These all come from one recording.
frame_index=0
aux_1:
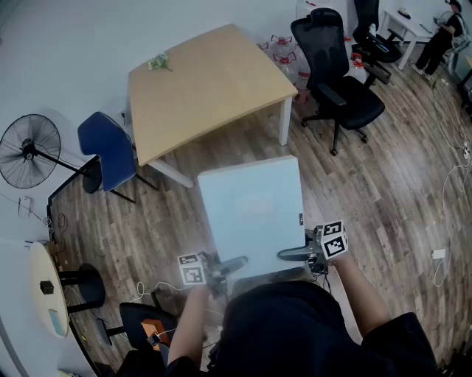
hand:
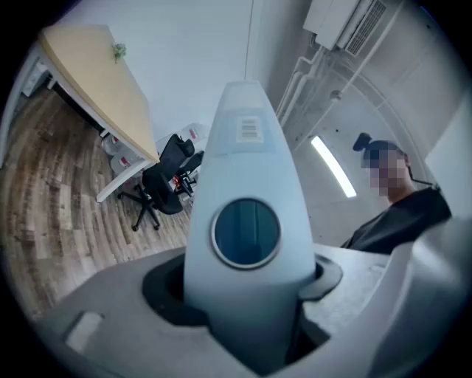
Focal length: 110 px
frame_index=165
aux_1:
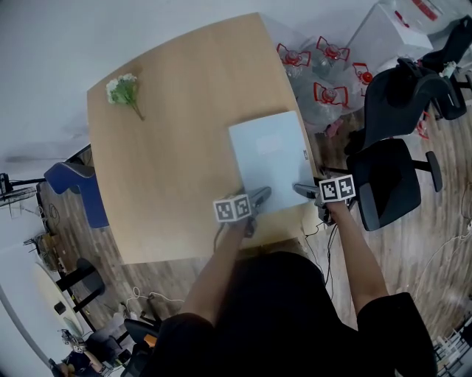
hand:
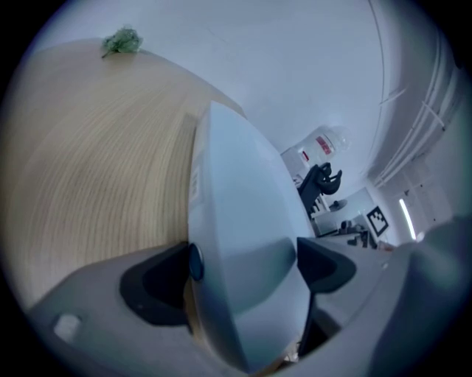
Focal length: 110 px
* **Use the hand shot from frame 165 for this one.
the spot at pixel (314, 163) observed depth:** 3 feet
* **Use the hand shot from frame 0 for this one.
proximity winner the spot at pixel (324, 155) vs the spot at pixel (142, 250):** the spot at pixel (142, 250)
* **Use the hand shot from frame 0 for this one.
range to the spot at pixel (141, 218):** 4 feet
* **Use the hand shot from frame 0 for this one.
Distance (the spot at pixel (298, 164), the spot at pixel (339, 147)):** 7 feet
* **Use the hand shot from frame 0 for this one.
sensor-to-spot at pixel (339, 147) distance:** 7 feet
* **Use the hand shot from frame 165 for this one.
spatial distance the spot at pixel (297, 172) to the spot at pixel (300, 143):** 1 foot
